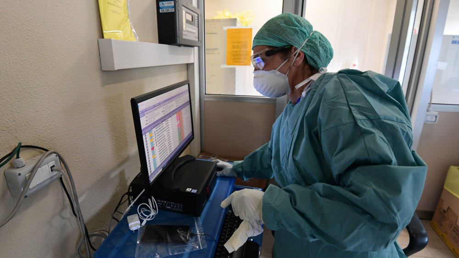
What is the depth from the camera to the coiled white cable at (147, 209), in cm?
93.8
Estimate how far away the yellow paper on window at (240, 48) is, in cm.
177.3
